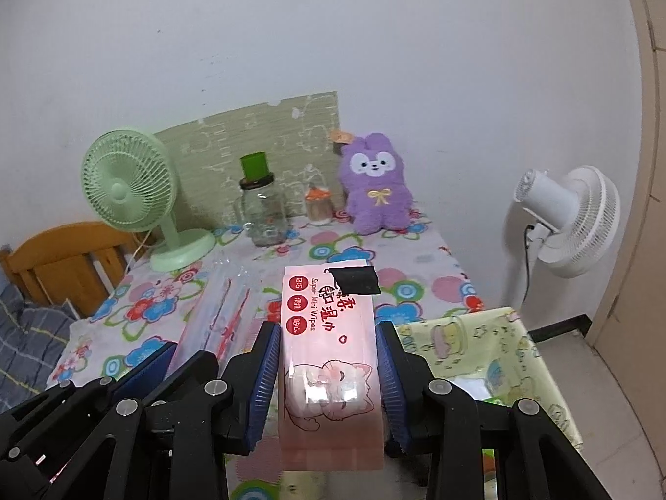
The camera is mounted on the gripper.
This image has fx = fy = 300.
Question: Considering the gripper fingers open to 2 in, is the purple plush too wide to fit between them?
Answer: Yep

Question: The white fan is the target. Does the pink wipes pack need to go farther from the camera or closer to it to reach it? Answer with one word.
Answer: Farther

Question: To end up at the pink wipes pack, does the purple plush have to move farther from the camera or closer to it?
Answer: Closer

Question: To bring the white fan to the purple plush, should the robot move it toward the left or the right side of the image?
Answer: Left

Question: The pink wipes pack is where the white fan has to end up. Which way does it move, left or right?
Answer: Left

